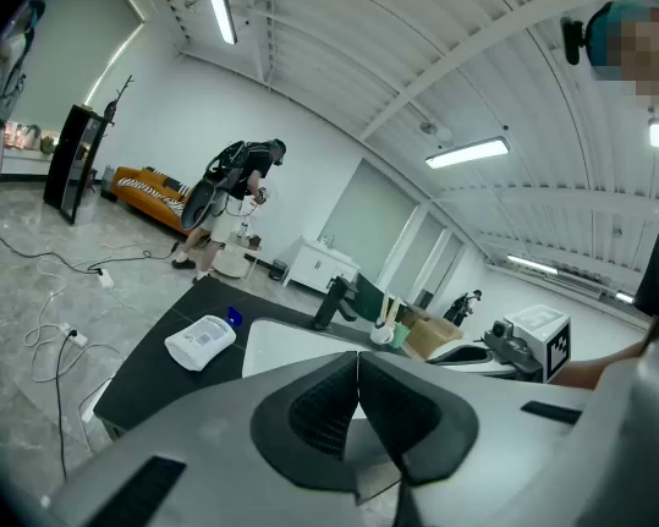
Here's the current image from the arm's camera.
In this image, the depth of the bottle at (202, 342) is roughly 0.26 m.
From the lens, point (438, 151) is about 2.20 m away.
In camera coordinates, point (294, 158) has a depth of 2.83 m.
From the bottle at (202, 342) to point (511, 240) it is 4.92 m.
